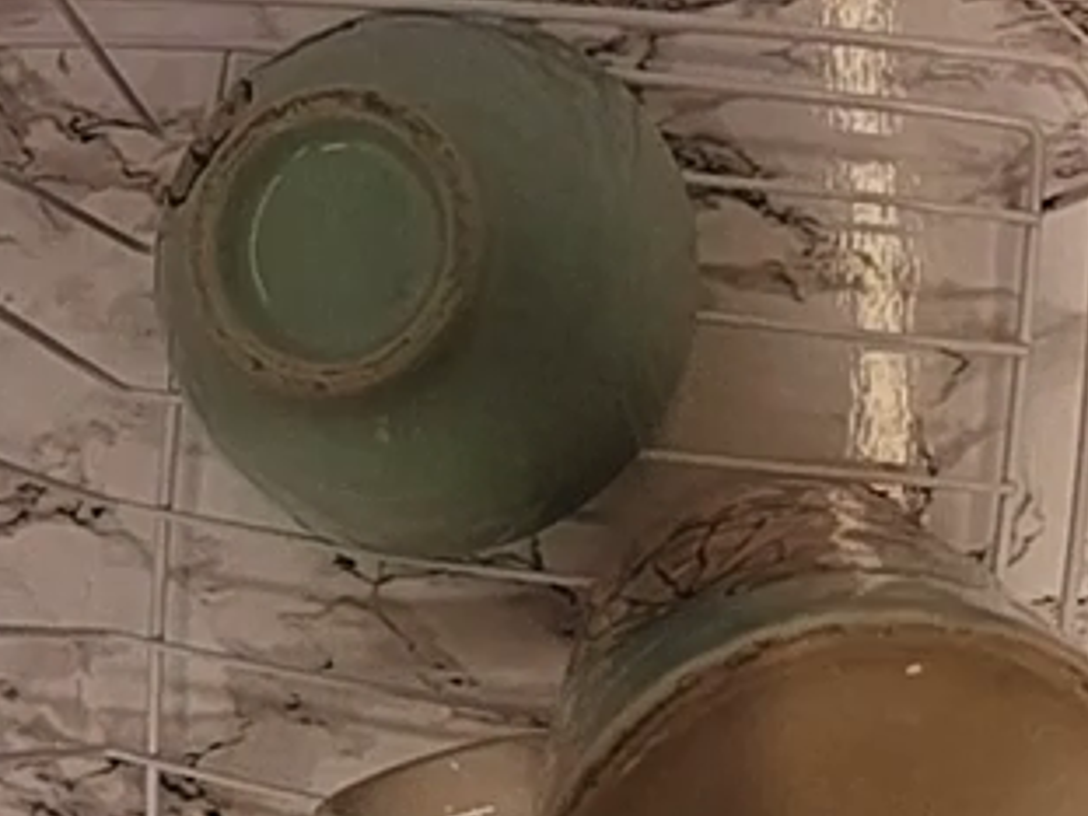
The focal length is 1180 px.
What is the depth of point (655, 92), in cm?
27.9
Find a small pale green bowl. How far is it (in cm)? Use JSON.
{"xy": [428, 281], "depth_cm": 19.2}
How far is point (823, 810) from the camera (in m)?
0.110
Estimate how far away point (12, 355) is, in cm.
27.8
